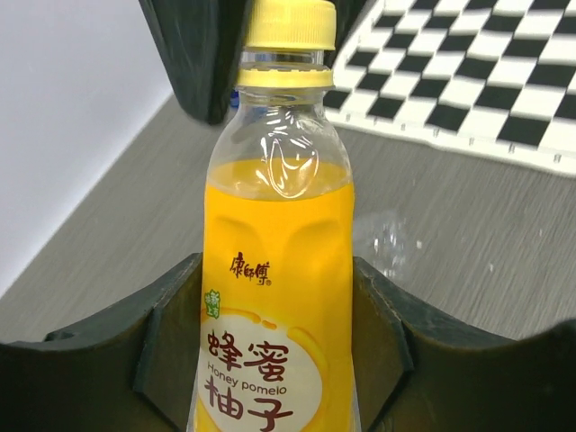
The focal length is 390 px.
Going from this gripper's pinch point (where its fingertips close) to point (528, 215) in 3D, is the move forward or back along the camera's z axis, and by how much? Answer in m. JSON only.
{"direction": "forward", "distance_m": 0.187}

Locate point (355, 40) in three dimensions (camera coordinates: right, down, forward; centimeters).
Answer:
(9.6, -24.8, 55.1)

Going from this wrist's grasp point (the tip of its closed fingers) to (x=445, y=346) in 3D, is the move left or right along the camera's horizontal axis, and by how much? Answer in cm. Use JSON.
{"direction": "right", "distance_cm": 3.0}

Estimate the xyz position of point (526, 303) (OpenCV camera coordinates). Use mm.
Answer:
(185, 68, 303)

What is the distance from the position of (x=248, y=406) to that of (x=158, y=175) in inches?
19.86

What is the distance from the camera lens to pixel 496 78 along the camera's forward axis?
0.421 meters

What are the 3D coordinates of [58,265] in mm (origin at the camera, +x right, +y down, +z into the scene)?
(-340, 73, 567)

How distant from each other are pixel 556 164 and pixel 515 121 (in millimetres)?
62

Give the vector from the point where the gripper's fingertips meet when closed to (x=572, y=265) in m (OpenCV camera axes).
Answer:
(0.227, 0.020, 0.154)

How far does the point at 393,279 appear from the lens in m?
0.355

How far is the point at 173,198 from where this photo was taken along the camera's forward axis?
1.766 feet

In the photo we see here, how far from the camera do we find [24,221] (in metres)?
0.596

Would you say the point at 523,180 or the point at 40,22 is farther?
the point at 40,22

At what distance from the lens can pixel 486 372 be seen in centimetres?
4.9

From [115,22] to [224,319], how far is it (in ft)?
2.093

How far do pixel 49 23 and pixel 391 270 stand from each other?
569 mm

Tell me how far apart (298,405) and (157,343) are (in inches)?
2.31

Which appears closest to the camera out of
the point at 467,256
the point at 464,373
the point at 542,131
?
the point at 464,373

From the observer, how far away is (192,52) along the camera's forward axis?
100mm

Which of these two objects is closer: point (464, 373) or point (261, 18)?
point (464, 373)

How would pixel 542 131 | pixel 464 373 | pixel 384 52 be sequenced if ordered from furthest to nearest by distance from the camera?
1. pixel 384 52
2. pixel 542 131
3. pixel 464 373

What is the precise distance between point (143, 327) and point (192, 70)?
0.065 metres

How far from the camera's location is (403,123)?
0.440 m

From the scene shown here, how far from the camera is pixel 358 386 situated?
12.1 cm

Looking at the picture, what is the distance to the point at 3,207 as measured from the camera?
1.867 ft

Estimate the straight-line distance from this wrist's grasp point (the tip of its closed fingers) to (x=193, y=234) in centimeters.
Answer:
35.6

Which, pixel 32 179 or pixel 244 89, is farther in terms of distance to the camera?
pixel 32 179
